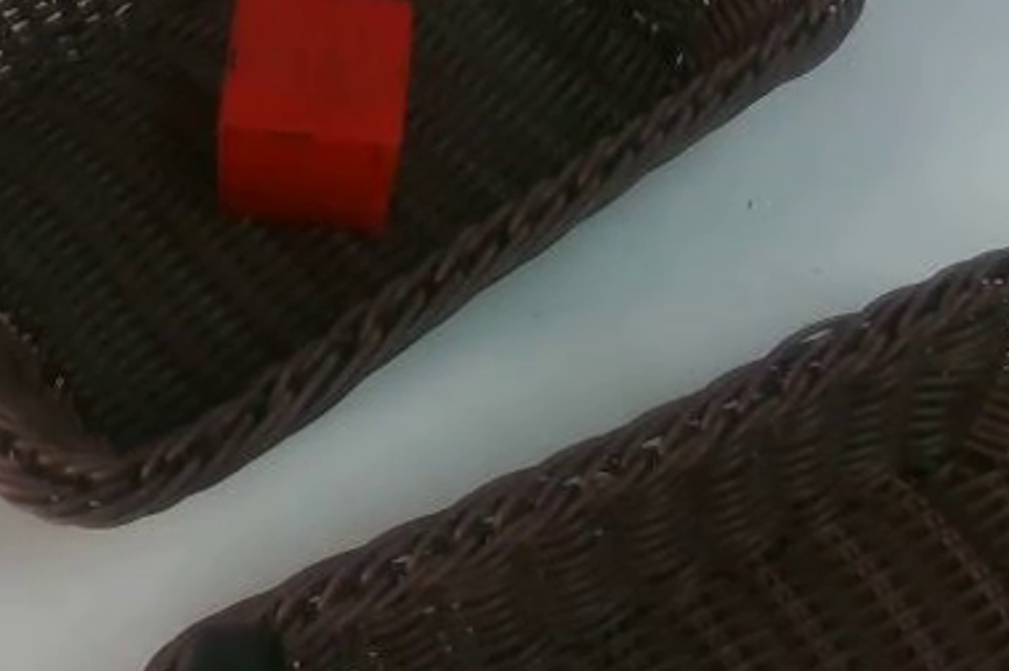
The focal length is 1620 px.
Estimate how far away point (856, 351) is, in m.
0.408
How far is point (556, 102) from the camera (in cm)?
50.6
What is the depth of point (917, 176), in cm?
51.6
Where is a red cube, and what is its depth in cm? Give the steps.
Location: (319, 54)
Opposite edges: (225, 93), (404, 118)
Size in pixels = sqrt((404 - 225)^2 + (118 - 93)^2) = 181 px
True size: about 4.8 cm
Distance = focal length * true size / size in pixels = 1620 * 4.8 / 181 = 43.0 cm
